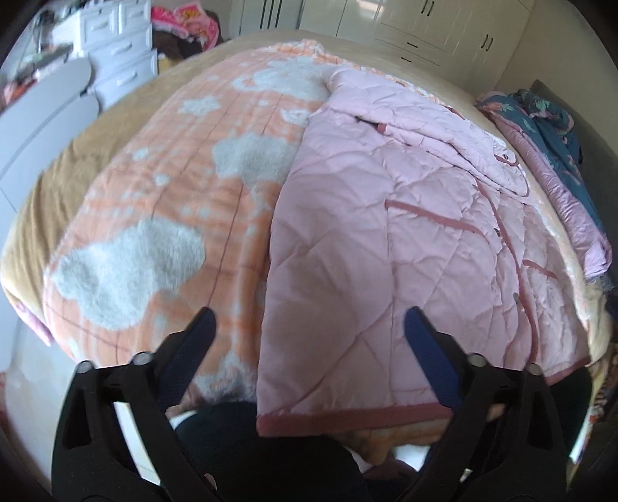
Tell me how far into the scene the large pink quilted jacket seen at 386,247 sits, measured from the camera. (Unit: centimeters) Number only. 18.3
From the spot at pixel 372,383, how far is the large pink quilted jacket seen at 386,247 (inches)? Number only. 4.1
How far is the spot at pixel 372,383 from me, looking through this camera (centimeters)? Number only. 13.0
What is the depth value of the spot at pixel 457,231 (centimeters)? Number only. 21.4
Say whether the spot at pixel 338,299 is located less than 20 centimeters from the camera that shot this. Yes
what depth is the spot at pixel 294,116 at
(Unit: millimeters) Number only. 324
